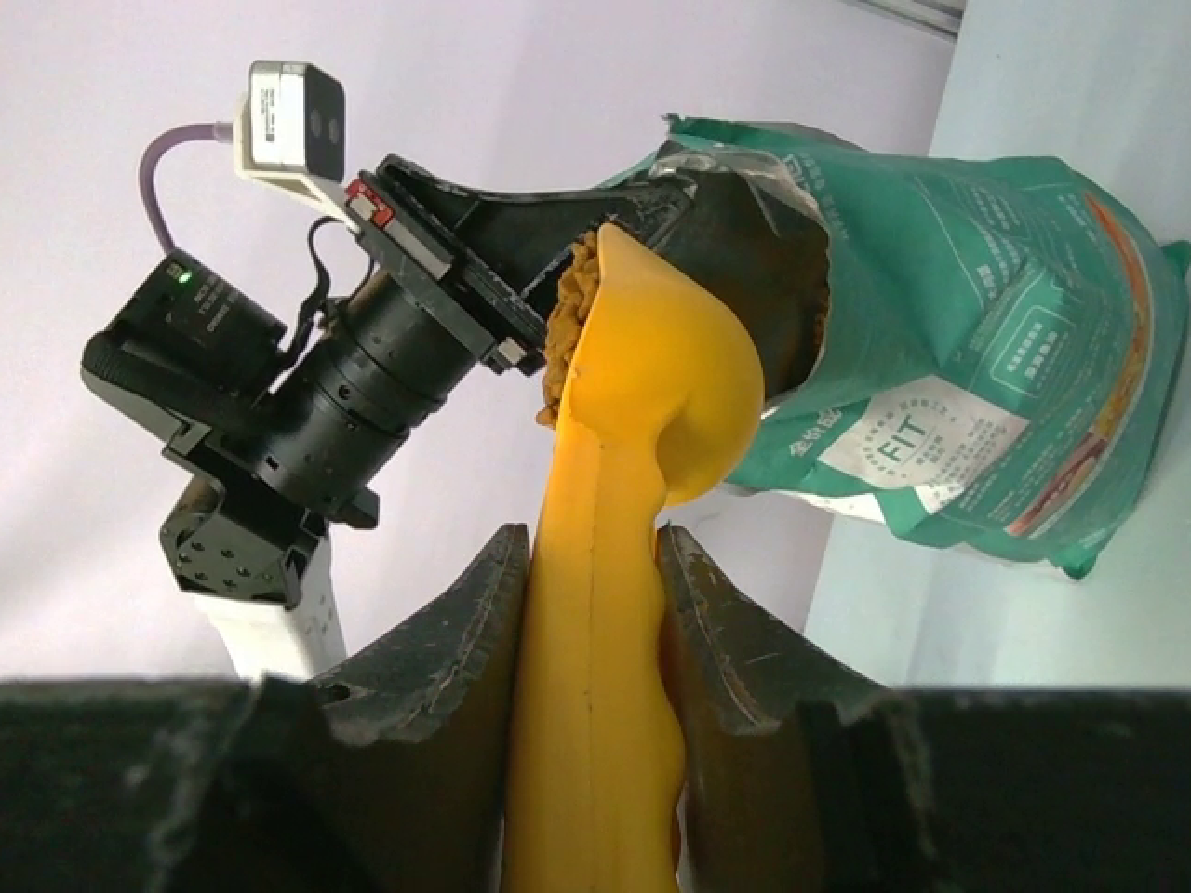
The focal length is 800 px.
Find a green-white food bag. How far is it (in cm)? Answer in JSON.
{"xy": [974, 410], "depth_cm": 29.8}
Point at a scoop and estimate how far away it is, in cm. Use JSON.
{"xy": [661, 400], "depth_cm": 16.5}
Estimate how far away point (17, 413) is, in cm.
77.3
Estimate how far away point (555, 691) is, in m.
0.103
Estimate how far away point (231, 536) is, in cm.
35.9
